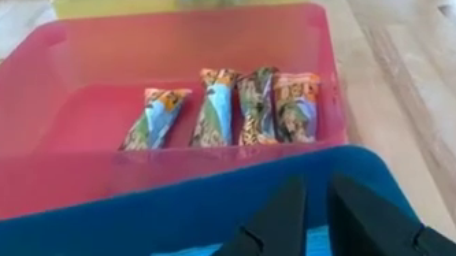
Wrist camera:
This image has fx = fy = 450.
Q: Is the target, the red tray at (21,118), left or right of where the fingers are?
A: left
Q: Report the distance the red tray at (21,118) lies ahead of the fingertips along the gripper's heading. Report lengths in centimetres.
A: 21.3cm
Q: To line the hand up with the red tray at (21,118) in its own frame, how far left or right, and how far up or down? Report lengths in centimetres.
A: left: 19.9cm, down: 6.6cm
